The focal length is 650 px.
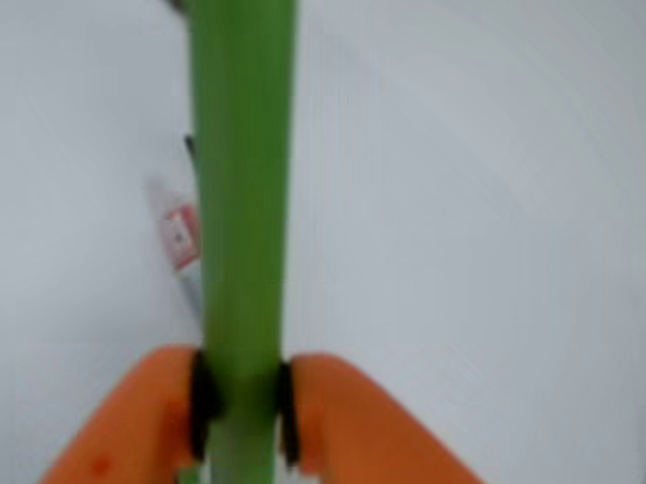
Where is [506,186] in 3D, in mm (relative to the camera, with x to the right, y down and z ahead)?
(152, -47, 555)

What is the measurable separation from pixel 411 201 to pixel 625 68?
0.565 feet

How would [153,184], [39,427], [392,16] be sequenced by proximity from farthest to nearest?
[392,16]
[153,184]
[39,427]

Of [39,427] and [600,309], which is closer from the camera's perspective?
[39,427]

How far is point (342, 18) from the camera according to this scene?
46.7cm

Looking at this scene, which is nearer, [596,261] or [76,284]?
[76,284]

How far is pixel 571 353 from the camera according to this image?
520 mm

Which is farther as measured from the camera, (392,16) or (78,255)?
(392,16)

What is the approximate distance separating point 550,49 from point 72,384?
1.236 ft

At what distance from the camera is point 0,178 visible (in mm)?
287

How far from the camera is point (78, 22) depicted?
13.55 inches

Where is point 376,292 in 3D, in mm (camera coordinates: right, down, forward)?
(33, 31, 413)

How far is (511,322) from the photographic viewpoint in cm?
48.7

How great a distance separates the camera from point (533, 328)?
0.501 m

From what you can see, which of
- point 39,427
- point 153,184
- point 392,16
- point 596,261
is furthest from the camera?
point 596,261

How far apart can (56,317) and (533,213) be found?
16.25 inches

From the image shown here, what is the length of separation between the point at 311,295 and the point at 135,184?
0.384 feet

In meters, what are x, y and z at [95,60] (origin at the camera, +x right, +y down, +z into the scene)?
(-0.123, -0.098, 0.343)

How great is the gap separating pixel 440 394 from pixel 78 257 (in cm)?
23.3

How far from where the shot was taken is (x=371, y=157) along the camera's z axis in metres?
0.459

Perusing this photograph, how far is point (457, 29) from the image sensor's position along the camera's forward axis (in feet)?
1.515

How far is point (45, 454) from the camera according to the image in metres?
0.259

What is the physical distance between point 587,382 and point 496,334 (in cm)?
10.0
